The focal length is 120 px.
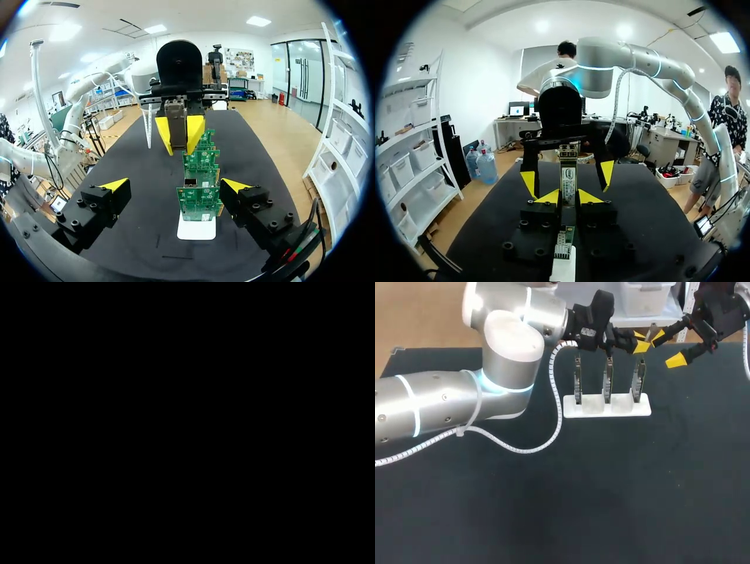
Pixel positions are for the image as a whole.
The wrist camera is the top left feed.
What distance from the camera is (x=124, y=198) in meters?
0.090

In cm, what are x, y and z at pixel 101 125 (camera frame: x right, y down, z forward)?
(-205.3, -31.5, 279.7)

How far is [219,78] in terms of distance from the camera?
2.160 metres

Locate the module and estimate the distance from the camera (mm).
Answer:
(175,120), 95 mm

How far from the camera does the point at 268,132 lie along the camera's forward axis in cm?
182.1

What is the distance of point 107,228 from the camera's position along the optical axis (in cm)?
20.2

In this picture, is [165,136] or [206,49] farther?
[206,49]

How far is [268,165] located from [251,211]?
0.368m

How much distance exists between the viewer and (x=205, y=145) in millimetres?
287

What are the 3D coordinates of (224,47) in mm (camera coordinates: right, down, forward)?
(1541, -3053, 3209)

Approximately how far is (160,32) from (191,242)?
15.677 feet

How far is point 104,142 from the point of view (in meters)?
2.244

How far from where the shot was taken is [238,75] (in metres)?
3.586

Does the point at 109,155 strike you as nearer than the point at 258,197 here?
No

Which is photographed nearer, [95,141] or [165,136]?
[165,136]

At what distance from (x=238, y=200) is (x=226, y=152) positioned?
0.366m

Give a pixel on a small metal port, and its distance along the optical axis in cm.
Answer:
(191, 184), 14.6 cm

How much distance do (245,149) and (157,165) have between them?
1.056 ft

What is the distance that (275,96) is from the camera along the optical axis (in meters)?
3.142
